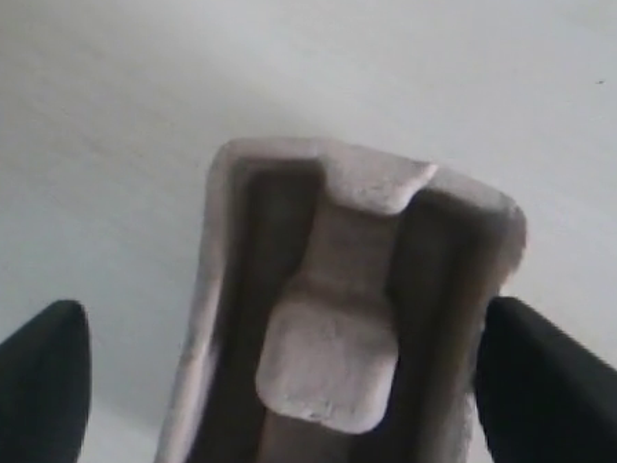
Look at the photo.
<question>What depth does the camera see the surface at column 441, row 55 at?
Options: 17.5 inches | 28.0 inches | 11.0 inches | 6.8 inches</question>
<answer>6.8 inches</answer>
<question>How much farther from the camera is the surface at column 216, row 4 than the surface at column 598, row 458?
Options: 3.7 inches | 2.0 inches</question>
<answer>3.7 inches</answer>
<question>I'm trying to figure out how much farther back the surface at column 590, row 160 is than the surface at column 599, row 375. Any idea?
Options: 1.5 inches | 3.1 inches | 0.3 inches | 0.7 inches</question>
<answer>3.1 inches</answer>
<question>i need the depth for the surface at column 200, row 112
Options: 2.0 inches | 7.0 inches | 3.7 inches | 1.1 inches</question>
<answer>7.0 inches</answer>
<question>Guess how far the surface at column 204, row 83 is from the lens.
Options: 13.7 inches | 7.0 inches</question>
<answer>7.0 inches</answer>
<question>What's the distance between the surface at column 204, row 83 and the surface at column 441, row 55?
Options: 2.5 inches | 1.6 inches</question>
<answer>2.5 inches</answer>
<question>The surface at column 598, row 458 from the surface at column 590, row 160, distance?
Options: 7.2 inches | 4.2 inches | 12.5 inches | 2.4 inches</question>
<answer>4.2 inches</answer>
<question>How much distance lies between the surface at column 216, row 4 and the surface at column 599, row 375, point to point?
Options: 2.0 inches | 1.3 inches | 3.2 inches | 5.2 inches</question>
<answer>5.2 inches</answer>
